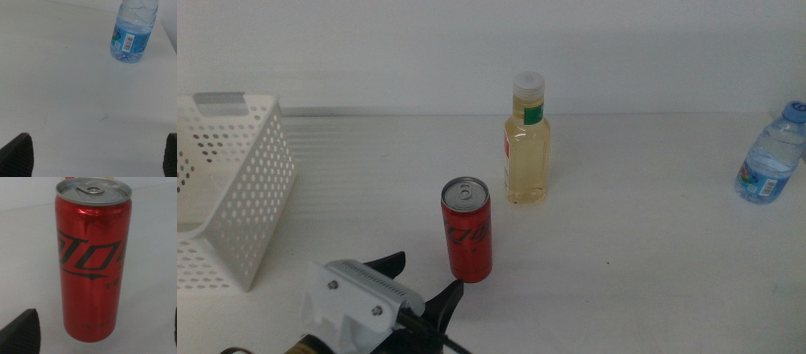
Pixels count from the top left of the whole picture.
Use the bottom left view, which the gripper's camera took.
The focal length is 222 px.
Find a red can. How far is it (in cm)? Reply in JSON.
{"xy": [93, 258], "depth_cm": 15.7}
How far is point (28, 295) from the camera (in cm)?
27.8
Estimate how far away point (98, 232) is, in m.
0.145
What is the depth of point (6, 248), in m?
0.366
